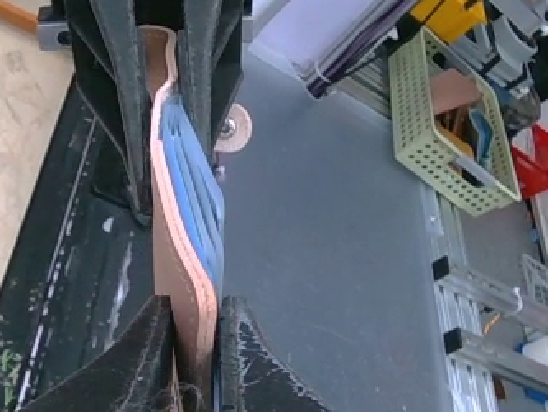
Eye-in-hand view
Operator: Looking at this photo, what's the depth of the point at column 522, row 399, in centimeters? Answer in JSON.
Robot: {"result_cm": 101.3}
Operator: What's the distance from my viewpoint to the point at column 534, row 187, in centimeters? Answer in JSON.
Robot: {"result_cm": 342.1}
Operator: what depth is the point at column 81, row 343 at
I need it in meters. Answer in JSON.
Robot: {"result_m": 0.535}
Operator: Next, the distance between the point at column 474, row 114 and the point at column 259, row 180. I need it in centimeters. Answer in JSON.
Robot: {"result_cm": 49.1}
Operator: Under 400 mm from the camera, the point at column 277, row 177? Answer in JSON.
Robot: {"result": false}
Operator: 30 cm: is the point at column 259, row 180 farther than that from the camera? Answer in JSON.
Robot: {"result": true}
